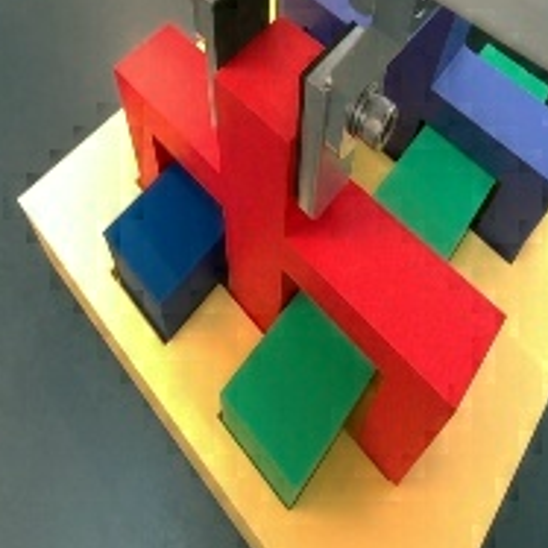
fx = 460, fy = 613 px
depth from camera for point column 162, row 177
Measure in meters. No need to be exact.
0.20 meters.
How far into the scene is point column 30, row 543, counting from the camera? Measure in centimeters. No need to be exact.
22 centimeters.
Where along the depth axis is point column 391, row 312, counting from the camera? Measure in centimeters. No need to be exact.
14 centimeters.
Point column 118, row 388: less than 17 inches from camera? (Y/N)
Y.
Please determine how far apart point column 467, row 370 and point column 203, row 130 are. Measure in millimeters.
105 millimeters.
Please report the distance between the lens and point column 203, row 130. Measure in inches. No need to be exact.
6 inches.
